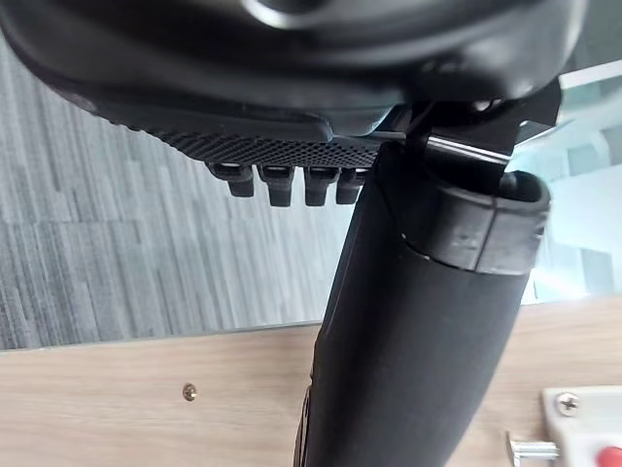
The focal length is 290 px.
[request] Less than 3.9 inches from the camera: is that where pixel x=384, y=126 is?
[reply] Yep.
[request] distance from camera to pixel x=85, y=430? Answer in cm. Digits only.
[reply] 19.5
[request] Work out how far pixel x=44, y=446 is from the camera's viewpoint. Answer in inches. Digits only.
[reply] 8.2
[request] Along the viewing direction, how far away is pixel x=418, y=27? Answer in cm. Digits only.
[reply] 3.9
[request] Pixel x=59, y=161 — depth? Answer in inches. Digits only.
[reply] 28.6
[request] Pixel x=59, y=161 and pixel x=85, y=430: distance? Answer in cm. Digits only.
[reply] 80.5
